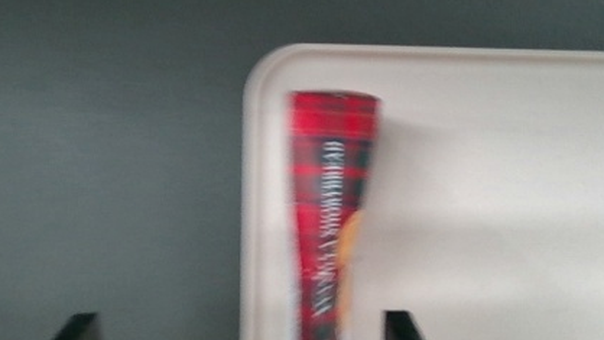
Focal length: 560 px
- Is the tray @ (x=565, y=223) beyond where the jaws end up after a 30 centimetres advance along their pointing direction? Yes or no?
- no
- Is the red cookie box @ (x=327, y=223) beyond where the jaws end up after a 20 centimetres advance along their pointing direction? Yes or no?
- no
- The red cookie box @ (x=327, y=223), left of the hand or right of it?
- right
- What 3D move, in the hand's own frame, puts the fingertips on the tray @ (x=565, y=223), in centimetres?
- 18.8 centimetres right / 2.6 centimetres down / 17.4 centimetres forward
